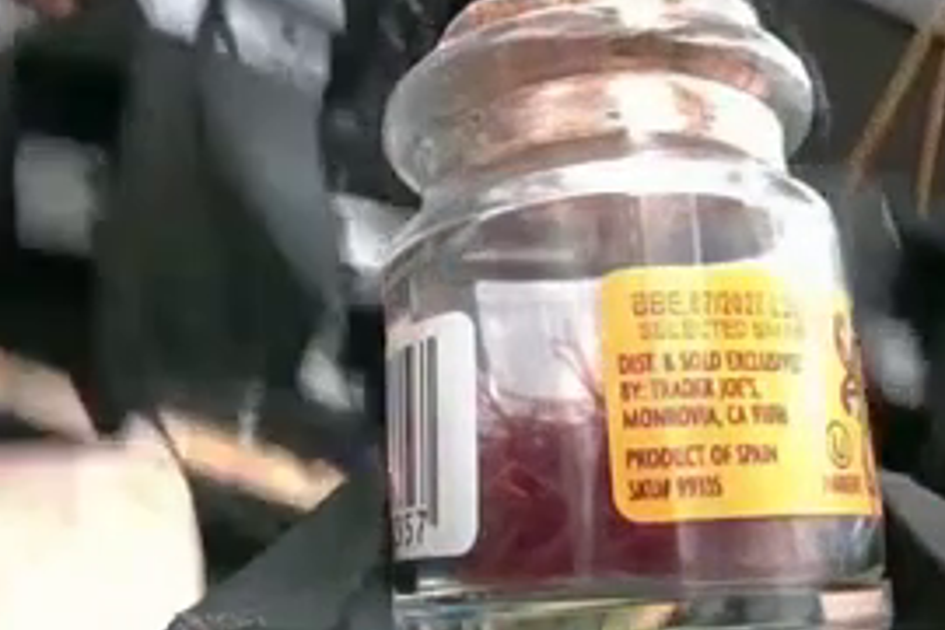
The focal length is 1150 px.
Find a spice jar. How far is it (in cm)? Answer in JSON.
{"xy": [635, 488], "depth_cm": 7.9}
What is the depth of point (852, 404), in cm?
8.7
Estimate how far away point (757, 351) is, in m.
0.081
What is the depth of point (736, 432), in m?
0.080
